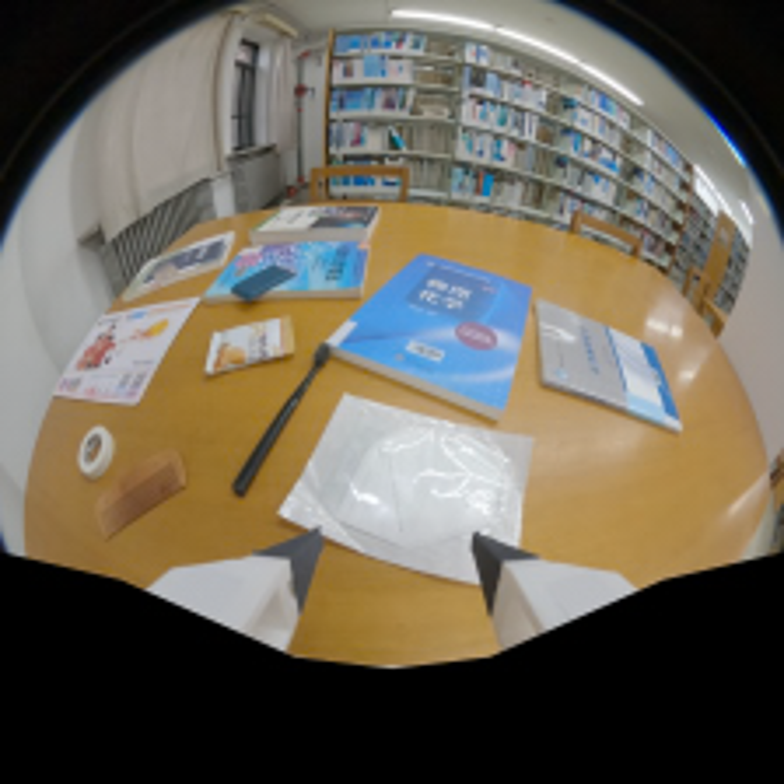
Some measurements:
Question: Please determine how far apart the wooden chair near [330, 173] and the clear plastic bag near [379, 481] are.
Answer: about 112.5 cm

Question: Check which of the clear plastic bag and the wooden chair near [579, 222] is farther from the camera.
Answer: the wooden chair

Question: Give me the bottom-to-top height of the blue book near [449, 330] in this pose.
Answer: about 1.5 cm

